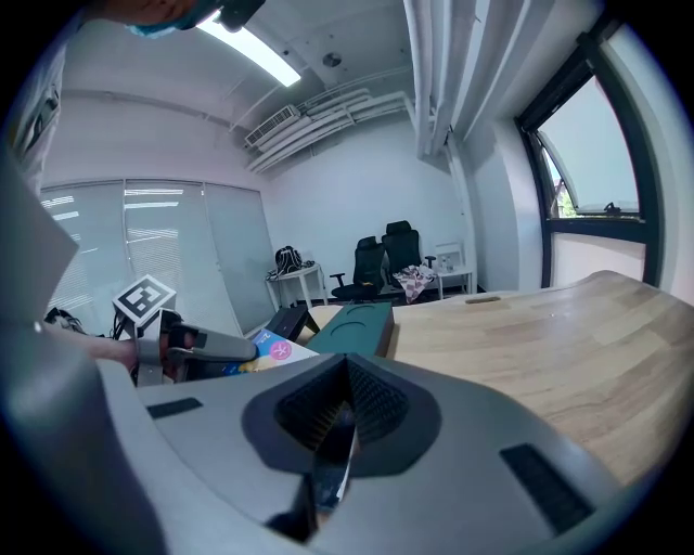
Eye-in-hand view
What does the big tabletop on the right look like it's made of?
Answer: It looks like light-coloured wood.
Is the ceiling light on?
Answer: Yes, the ceiling light is on.
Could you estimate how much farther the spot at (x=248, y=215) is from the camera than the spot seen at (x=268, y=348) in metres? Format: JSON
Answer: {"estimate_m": 2.30}
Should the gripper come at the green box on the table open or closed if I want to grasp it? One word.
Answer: Open
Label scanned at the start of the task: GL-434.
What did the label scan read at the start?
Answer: The label read GL-434.
